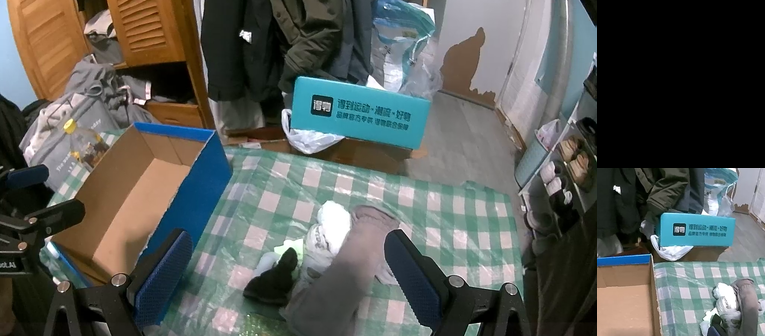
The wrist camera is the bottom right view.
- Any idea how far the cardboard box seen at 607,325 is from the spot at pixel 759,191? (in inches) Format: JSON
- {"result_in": 80.8}
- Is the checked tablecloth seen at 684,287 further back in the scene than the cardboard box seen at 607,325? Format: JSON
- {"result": true}
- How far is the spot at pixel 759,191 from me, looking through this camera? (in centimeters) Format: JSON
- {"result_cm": 164.7}
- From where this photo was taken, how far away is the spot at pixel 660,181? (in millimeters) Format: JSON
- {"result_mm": 540}
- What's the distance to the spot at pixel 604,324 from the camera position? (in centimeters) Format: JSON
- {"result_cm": 29.6}
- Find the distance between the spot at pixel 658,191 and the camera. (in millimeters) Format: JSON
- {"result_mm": 559}
